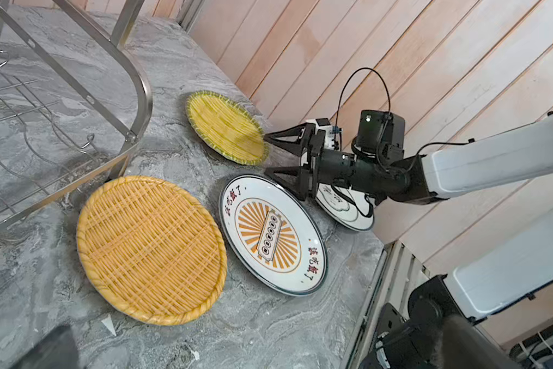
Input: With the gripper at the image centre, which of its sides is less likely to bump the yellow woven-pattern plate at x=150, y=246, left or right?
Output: Right.
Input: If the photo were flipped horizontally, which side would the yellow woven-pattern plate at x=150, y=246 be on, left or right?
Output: Right.
